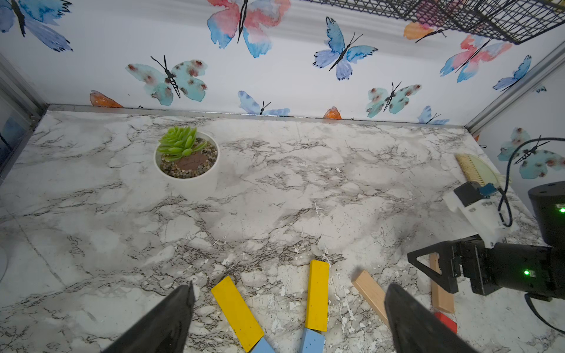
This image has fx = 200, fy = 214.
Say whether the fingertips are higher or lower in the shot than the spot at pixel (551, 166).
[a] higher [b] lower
b

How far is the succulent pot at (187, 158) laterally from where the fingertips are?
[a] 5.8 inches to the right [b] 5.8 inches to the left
b

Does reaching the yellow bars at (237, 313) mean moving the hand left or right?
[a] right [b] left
b

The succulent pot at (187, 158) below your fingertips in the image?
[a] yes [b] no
b

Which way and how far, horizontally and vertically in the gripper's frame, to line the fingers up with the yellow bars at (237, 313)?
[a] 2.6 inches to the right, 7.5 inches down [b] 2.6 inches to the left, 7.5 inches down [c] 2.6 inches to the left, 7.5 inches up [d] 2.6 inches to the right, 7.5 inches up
b

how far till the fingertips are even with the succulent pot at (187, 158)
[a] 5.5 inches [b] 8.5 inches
b

